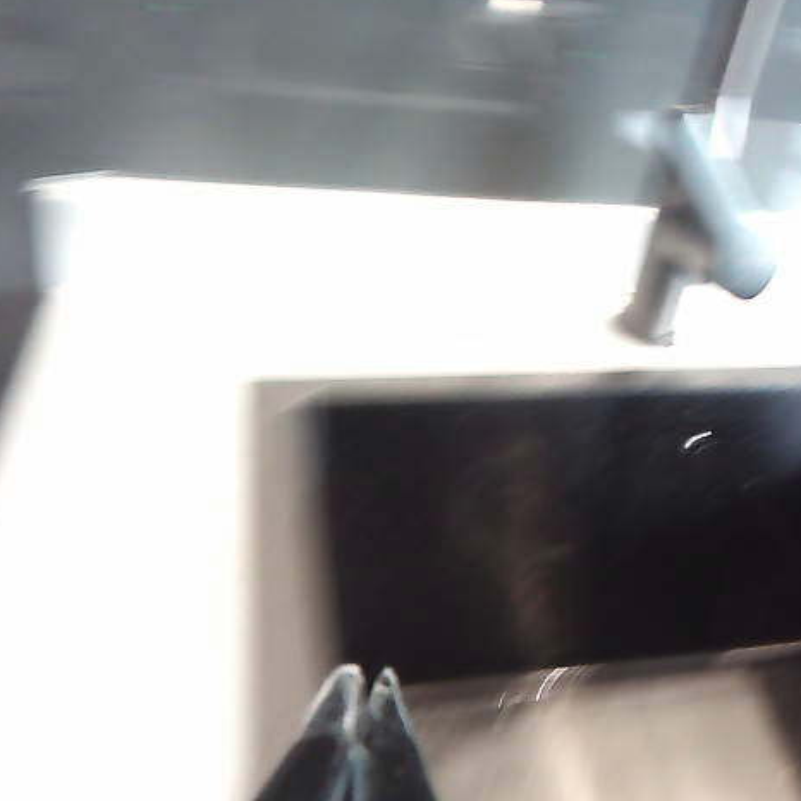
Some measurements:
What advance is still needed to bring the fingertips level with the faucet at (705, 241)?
Roughly 12.2 inches.
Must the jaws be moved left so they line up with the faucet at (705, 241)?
No.
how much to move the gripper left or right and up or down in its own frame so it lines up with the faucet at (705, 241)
Right: 5.3 inches, then down: 1.7 inches.
